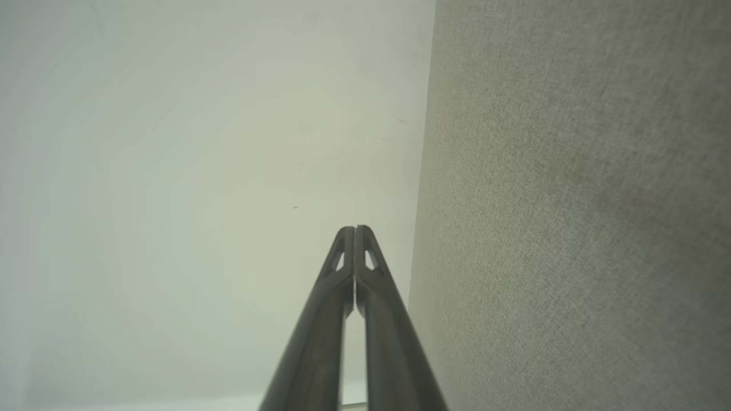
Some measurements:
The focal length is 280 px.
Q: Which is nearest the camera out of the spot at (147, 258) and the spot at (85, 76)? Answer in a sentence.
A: The spot at (85, 76) is closest.
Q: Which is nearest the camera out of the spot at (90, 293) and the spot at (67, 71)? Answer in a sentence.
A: The spot at (67, 71) is closest.
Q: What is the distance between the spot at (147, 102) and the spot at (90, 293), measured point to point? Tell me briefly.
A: Just about 15.0 in.
